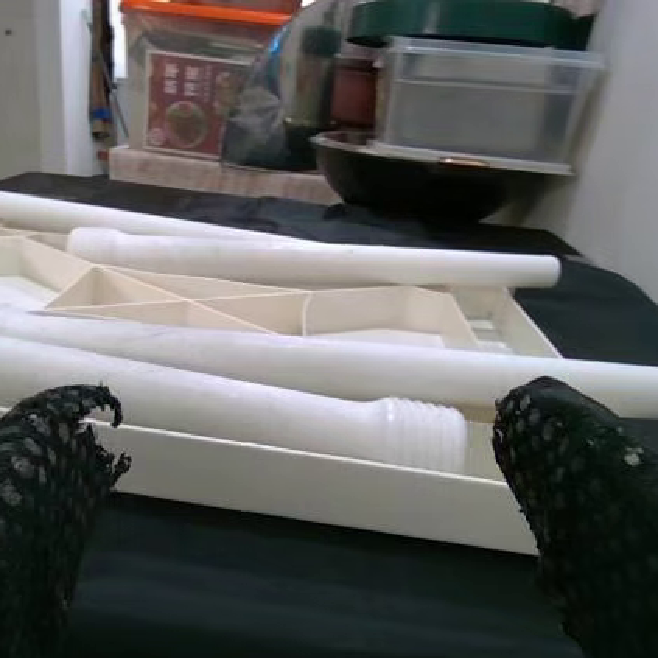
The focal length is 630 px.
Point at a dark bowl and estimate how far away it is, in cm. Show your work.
Position in the image: (344, 164)
Endpoints: (316, 159), (506, 202)
Size in pixels = sqrt((506 - 316)^2 + (202 - 159)^2) = 195 px
Actual size: about 29.8 cm
Depth = focal length * actual size / size in pixels = 630 * 29.8 / 195 = 96.3 cm
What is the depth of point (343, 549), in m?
0.25
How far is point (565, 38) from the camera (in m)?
0.84
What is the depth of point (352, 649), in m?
0.21
